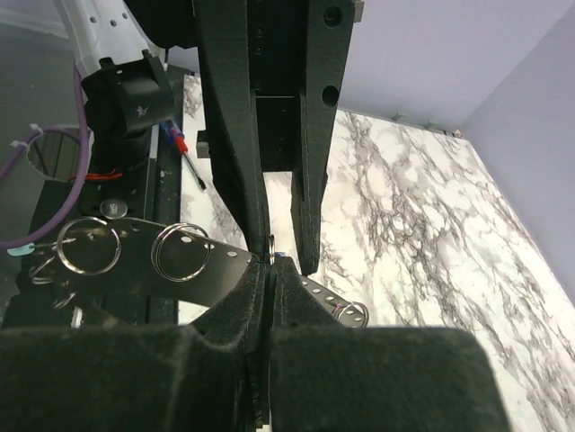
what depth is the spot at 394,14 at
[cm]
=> I'd estimate 66.7 cm.
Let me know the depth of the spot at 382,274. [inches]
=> Approximately 20.7 in.
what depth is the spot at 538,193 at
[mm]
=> It's roughly 742 mm from the lens.
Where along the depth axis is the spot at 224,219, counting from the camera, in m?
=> That's 0.480 m.
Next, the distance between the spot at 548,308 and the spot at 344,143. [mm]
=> Best guess: 475 mm.
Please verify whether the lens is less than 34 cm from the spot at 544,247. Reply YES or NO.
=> NO.
